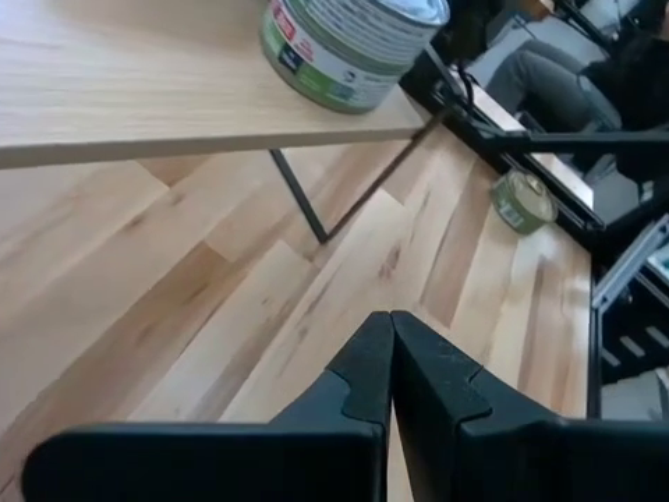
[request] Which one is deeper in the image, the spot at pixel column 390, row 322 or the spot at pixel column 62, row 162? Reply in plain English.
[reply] Between the spot at pixel column 62, row 162 and the spot at pixel column 390, row 322, the one lying at greater depth is the spot at pixel column 62, row 162.
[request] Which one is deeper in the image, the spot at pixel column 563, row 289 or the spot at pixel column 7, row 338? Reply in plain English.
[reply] Between the spot at pixel column 7, row 338 and the spot at pixel column 563, row 289, the one lying at greater depth is the spot at pixel column 563, row 289.
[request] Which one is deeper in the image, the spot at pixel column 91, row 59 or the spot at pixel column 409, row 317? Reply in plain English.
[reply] Between the spot at pixel column 409, row 317 and the spot at pixel column 91, row 59, the one lying at greater depth is the spot at pixel column 91, row 59.
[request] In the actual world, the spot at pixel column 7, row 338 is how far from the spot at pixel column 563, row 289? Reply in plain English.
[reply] As the crow flies, the spot at pixel column 7, row 338 to the spot at pixel column 563, row 289 is 0.564 metres.
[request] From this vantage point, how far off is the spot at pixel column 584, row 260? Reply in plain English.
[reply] The depth of the spot at pixel column 584, row 260 is 0.630 metres.
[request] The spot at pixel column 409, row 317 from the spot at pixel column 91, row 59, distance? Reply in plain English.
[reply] The direct distance between the spot at pixel column 409, row 317 and the spot at pixel column 91, row 59 works out to 0.174 metres.
